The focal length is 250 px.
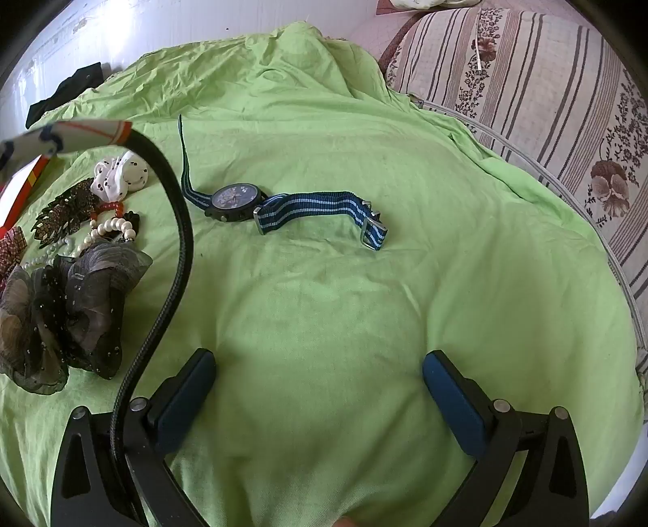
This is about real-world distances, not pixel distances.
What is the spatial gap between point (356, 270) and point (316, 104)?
0.990 feet

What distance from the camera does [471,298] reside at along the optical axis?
12.6 centimetres

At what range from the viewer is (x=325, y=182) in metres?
0.19

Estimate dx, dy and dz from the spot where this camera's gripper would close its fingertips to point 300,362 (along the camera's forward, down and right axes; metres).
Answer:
(-0.029, -0.002, -0.009)

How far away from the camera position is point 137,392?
0.08 m

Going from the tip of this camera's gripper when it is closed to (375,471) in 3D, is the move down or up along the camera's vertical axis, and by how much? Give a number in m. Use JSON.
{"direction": "down", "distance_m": 0.035}

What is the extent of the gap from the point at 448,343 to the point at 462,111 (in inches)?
14.84

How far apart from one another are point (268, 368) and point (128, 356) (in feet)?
0.24

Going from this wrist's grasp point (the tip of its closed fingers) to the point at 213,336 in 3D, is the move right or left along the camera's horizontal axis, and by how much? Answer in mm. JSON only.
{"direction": "left", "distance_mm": 50}

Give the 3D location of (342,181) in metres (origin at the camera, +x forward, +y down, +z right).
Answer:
(0.188, -0.080, 0.018)

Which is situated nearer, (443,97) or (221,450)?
(221,450)

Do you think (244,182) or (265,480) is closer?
(265,480)

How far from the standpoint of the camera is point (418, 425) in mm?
83

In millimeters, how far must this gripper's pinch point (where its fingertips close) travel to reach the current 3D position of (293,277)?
41

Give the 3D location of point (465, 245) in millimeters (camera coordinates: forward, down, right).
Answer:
(151, -24, 102)

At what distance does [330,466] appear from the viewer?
7.1cm

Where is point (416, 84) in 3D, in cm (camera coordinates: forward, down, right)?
(33.4, -37.1, 18.4)

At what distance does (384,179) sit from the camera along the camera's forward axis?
192 millimetres

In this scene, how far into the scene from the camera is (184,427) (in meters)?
0.07

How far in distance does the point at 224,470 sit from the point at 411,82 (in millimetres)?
572

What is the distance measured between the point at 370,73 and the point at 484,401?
56.8 cm

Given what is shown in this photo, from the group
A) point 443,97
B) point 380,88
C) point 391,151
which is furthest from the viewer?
point 380,88

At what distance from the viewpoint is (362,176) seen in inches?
7.60

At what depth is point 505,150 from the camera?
226 millimetres

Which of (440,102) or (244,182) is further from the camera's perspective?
(440,102)

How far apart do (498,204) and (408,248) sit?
0.14m

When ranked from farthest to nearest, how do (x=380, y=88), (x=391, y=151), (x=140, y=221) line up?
(x=380, y=88), (x=391, y=151), (x=140, y=221)
